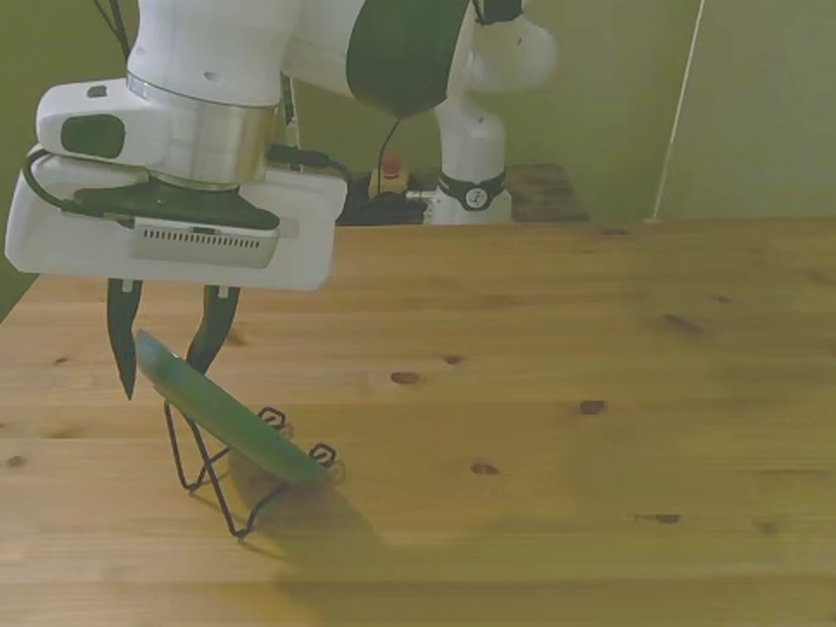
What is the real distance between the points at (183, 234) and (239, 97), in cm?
9.8
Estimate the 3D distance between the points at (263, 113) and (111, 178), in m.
0.093
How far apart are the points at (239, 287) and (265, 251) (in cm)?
3.4
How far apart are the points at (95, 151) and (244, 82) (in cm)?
8.8
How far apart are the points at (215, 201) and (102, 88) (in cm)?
8.7
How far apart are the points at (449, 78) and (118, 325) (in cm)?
26.4
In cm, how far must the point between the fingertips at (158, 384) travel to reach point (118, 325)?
6.4
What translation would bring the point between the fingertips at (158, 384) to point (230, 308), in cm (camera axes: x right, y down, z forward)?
5.7, -5.5, -2.3
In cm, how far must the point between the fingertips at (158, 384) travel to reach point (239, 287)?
9.9
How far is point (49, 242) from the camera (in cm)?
39.0
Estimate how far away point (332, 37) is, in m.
0.402
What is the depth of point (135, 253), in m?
0.410
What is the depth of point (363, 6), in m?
0.391
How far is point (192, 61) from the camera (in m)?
0.349
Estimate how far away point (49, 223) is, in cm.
38.5
